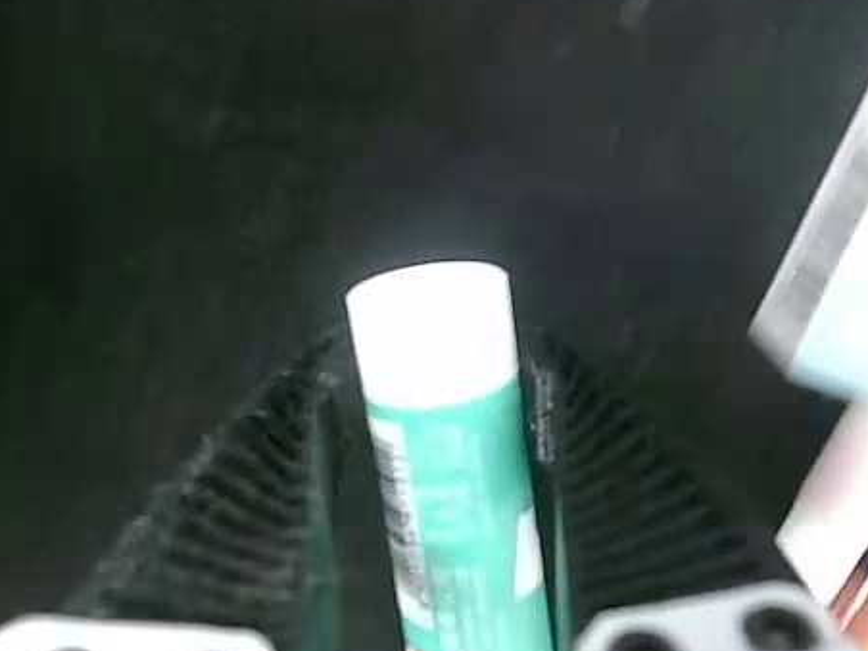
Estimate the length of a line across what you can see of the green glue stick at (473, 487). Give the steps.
Real size ≈ 2.1 cm
Opposite edges: (384, 499), (530, 481)
Apparent size = √((530 - 384)² + (499 - 481)²) = 147 px
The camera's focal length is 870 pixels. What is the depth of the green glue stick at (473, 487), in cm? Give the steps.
Distance from the camera = focal length × real size / apparent size = 870 × 2.1 / 147 = 12.4 cm
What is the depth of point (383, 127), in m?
0.12
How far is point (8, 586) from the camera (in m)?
0.14
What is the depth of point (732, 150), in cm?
12.0
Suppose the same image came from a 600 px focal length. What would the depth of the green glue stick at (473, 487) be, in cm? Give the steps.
Distance from the camera = focal length × real size / apparent size = 600 × 2.1 / 147 = 8.6 cm
